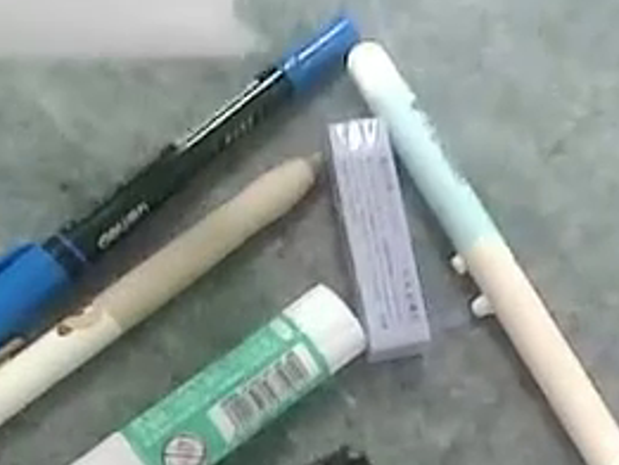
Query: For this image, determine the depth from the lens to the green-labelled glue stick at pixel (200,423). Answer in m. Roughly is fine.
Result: 0.25 m or so.
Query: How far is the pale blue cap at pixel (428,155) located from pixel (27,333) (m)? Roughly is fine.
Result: About 0.11 m, straight-line.
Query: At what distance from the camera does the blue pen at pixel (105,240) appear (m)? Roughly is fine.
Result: Maybe 0.27 m.
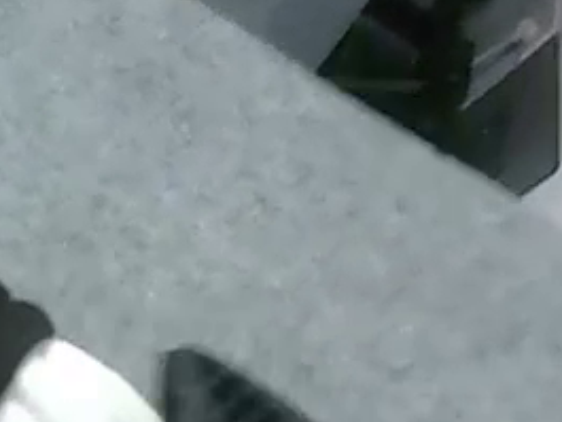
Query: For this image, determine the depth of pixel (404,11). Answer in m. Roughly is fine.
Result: 1.61 m or so.
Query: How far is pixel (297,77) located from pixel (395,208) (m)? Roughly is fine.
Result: About 0.08 m, straight-line.
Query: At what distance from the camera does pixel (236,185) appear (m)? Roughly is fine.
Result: Maybe 0.40 m.
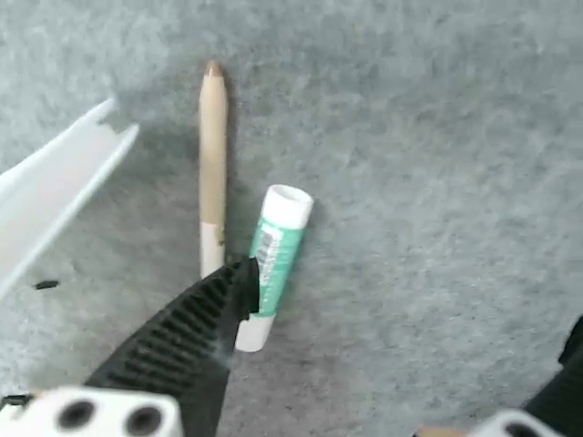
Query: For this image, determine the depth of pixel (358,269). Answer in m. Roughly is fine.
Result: 0.19 m or so.
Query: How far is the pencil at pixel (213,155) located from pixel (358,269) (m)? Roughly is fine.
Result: About 0.08 m, straight-line.
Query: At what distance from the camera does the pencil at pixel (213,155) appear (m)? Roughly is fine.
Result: Maybe 0.18 m.
